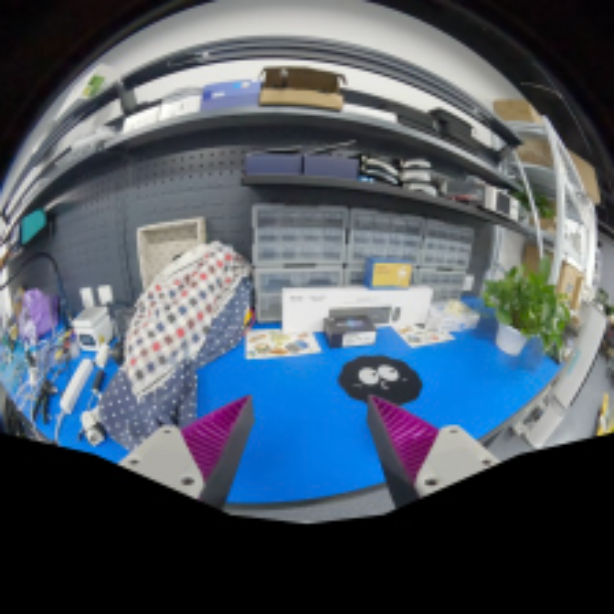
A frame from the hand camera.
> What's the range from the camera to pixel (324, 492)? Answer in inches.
12 in
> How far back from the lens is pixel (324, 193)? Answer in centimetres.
80 cm
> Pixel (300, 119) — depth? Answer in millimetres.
548 mm
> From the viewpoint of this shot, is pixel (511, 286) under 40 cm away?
No
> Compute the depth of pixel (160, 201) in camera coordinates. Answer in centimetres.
71 cm
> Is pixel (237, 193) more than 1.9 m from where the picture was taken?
No
